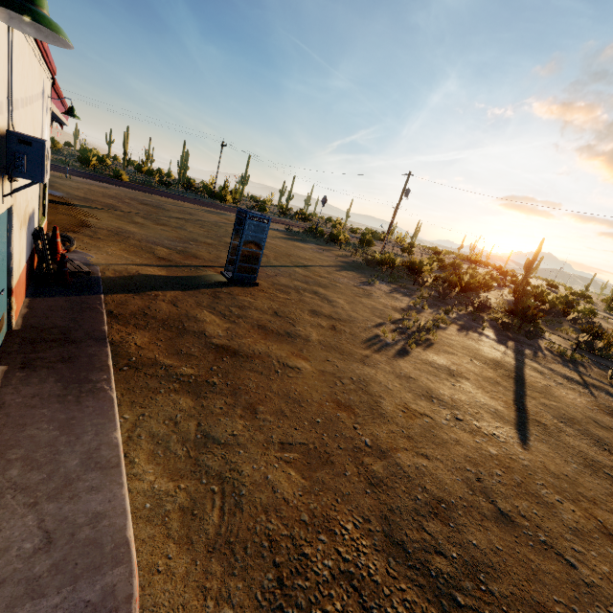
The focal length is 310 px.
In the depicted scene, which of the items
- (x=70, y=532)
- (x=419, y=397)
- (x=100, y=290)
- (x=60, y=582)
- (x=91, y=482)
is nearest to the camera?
(x=60, y=582)

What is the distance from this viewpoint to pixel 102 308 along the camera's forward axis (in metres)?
6.99

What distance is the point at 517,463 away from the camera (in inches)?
231

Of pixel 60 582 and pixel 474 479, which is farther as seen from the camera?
pixel 474 479

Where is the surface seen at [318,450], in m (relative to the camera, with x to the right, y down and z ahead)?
(0.19, 2.23, 4.74)

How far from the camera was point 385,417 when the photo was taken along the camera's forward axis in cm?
612

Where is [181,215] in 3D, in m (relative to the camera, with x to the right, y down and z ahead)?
(-9.70, -7.02, 23.78)

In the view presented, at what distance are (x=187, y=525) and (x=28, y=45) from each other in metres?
7.63

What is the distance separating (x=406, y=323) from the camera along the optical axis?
1284 centimetres

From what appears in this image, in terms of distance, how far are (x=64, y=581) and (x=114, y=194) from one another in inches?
1058

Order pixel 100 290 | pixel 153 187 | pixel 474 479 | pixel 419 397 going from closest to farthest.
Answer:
pixel 474 479 < pixel 419 397 < pixel 100 290 < pixel 153 187

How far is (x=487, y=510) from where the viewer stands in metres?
4.55

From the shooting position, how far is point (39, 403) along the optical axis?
4.08 meters

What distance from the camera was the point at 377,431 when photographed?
5605 millimetres

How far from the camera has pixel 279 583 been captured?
2.93m

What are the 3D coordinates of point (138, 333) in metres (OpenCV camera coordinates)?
(-3.55, 0.58, 6.47)

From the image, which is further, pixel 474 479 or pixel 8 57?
pixel 474 479

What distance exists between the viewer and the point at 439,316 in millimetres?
15570

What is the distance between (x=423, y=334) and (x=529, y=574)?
855 centimetres

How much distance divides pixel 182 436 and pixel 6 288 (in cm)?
387

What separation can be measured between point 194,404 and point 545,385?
1195 centimetres

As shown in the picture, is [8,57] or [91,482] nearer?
[91,482]

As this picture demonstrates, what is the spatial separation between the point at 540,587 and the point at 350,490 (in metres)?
2.41
